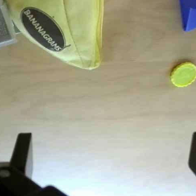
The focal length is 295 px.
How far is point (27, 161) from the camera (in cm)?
13.2
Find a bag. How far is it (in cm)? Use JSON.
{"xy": [56, 0], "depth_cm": 24.5}
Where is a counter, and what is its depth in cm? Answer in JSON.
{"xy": [100, 109], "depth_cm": 37.4}
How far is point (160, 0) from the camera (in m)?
0.31
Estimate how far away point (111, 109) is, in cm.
37.7
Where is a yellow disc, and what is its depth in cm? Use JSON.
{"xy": [184, 74], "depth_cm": 35.6}
